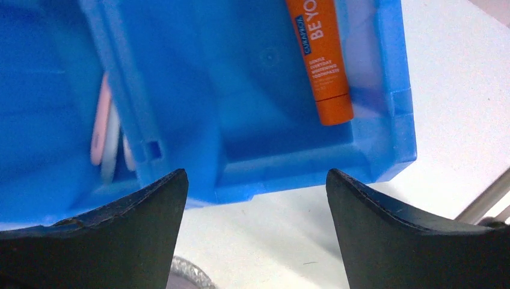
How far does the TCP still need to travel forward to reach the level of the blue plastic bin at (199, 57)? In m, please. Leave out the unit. 0.133
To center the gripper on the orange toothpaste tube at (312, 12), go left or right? right
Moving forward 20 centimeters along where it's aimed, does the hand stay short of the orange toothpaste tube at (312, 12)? no
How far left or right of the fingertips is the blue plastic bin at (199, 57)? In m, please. 0.053 left
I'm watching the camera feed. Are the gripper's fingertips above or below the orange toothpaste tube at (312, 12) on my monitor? below
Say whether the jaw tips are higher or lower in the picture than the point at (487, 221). higher
